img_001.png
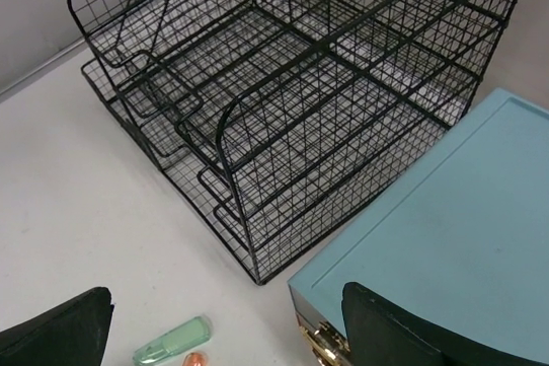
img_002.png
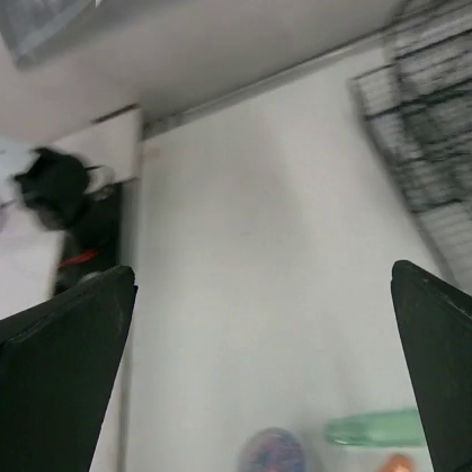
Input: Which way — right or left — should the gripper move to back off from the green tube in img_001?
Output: Right.
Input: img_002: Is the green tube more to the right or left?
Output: Right.
